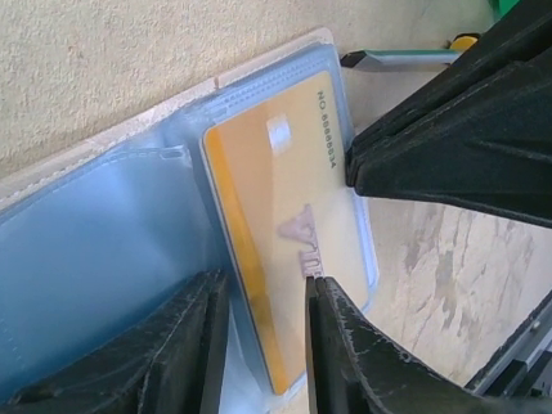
### Estimate the distance from the camera to the yellow card at [287, 203]. Tell me briefly.
It's about 160 mm away.

### How much is the distance from the surface at [412, 144] to the yellow card at [287, 203]? Tell me briefly.
That's roughly 41 mm.

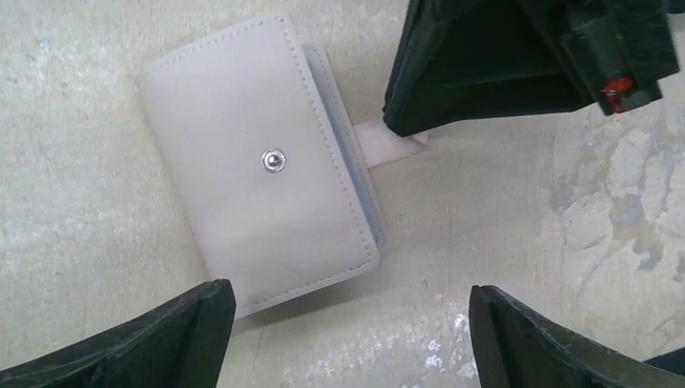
### Estimate the distance from the camera to the table at [604, 207]. Tell me briefly.
It's about 245 mm away.

### How much is the distance from the closed tan card holder at [256, 164] to the table at [604, 207]? Tell me briefly.
That's roughly 195 mm.

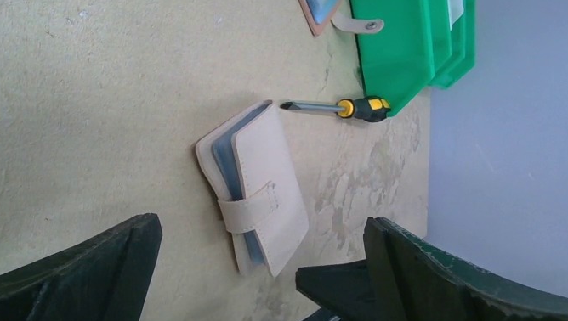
### Estimate the distance from the camera to the card holder at [263, 185]. Tell me briefly.
It's about 233 mm away.

### How much is the distance from the card holder at [263, 185] to the surface at [60, 238]? Tell me briefly.
That's roughly 115 mm.

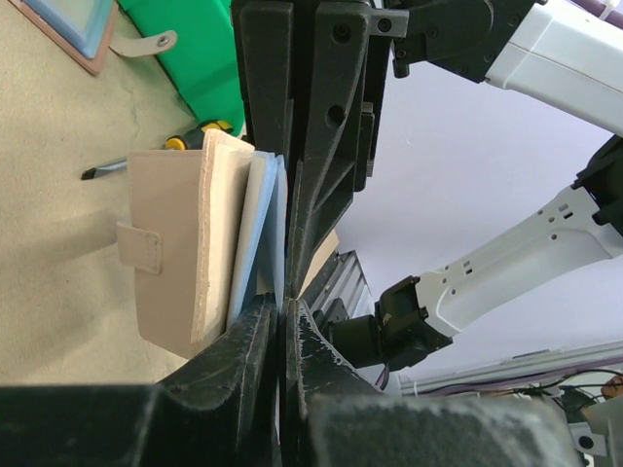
### Estimate the distance from the camera to the pale blue ribbed pockets at [266, 225]. Tell me briefly.
It's about 134 mm away.

### How much is the distance from the surface at [498, 104] to the pale blue ribbed pockets at [266, 225]? Tell me briefly.
That's roughly 670 mm.

